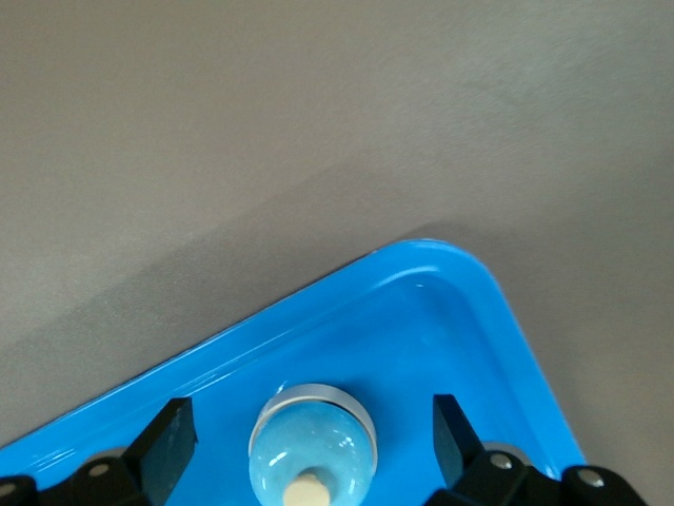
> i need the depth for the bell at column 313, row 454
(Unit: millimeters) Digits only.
180
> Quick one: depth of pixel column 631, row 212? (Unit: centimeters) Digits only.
19
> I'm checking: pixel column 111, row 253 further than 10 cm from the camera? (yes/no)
Yes
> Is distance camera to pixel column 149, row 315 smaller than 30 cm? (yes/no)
Yes
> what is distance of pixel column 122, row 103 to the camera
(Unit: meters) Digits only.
0.20
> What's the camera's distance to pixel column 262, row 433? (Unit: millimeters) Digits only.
192
